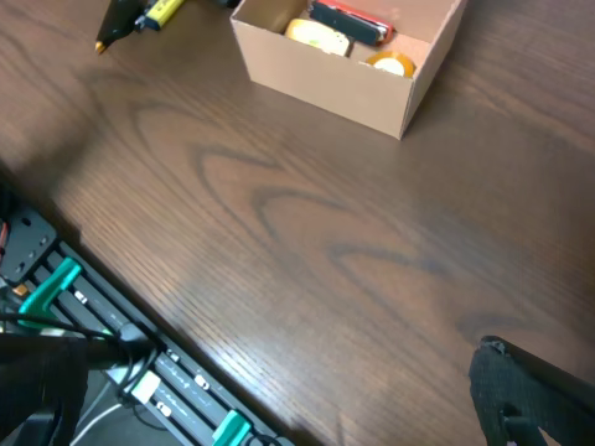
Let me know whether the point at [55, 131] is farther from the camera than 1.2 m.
no
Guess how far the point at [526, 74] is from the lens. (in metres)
approx. 0.444 m
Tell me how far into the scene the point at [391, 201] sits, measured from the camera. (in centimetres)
approx. 41.4 cm
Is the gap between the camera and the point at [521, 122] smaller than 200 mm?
no
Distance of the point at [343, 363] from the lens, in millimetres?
approx. 370 mm
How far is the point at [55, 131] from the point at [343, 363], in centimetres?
approx. 44.5 cm
